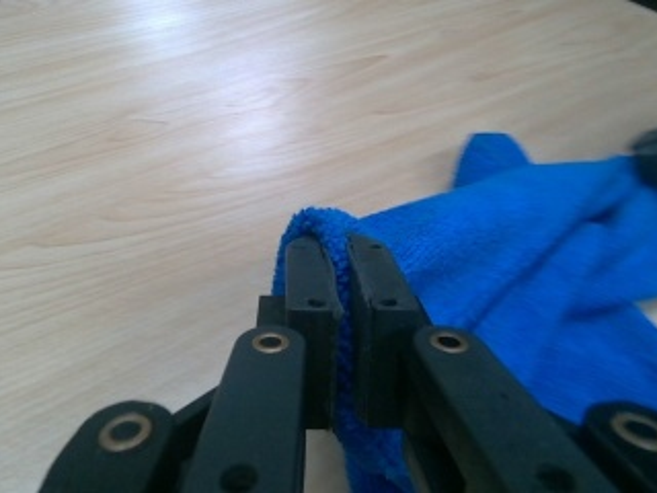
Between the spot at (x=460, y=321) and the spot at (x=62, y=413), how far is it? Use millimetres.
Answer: 141 mm.
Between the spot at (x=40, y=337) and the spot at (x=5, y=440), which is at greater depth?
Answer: The spot at (x=40, y=337).
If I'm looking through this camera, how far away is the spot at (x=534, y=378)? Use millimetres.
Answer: 167 mm.
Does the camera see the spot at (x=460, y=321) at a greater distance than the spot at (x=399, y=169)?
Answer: No.
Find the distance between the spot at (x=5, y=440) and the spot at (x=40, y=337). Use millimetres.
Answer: 36 mm.
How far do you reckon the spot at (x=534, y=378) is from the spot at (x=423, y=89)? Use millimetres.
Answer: 206 mm.
